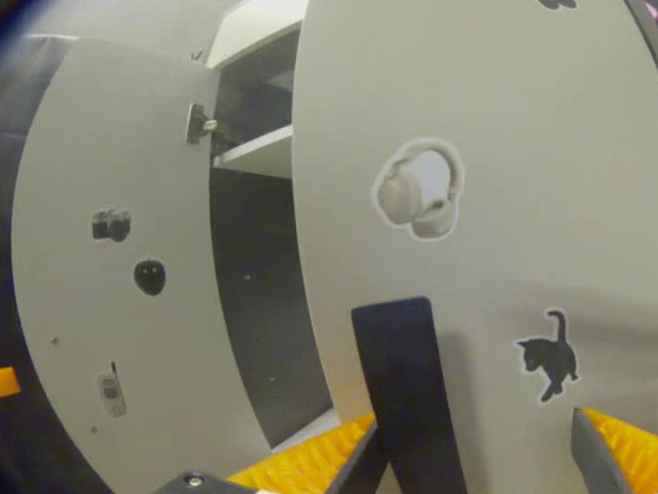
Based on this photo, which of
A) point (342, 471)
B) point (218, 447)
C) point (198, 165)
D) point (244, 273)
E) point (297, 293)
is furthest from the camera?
point (297, 293)

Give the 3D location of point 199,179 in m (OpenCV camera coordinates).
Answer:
(-0.174, -0.095, 0.440)

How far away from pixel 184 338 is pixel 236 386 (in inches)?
4.08

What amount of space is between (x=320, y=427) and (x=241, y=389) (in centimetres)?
17.7

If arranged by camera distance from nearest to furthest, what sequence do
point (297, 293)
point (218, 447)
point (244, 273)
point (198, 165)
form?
1. point (218, 447)
2. point (198, 165)
3. point (244, 273)
4. point (297, 293)

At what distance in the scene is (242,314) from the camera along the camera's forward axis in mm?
483

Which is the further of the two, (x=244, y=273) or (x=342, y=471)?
(x=244, y=273)

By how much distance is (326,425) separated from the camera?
20.98 inches

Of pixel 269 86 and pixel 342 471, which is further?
pixel 269 86

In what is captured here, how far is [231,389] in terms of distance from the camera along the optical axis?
42.6cm

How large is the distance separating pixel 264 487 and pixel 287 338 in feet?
1.547

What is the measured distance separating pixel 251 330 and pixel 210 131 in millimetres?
304

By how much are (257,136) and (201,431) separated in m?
0.456

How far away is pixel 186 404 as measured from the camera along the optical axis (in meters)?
0.361

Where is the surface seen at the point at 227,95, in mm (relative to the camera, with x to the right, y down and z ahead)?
(-171, -242, 477)

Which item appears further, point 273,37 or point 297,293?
point 297,293

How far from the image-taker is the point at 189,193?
0.426 metres

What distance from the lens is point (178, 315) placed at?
1.274ft

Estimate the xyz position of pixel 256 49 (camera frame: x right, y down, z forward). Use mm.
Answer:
(-131, -295, 424)

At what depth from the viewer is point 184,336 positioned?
0.390m

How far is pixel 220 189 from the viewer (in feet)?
1.574

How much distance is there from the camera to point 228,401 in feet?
1.362

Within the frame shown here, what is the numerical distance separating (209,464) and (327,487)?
1.207 ft
